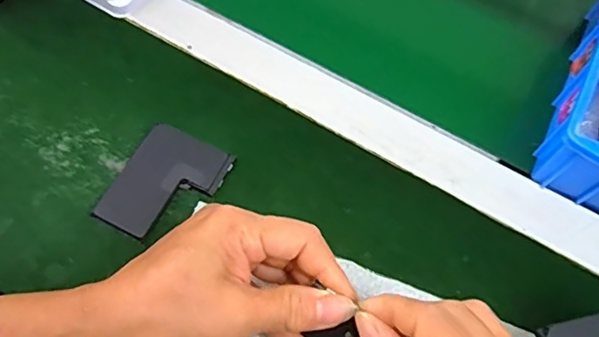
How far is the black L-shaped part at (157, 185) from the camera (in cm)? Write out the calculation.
Opposite edges: (198, 138), (127, 235)
Physical size ~ 7.6 cm
Size in pixels = sqrt((198 - 127)**2 + (235 - 138)**2) = 120 px
Focal length ~ 550 px
Depth = focal length * physical size / size in pixels = 550 * 7.6 / 120 = 34.8 cm
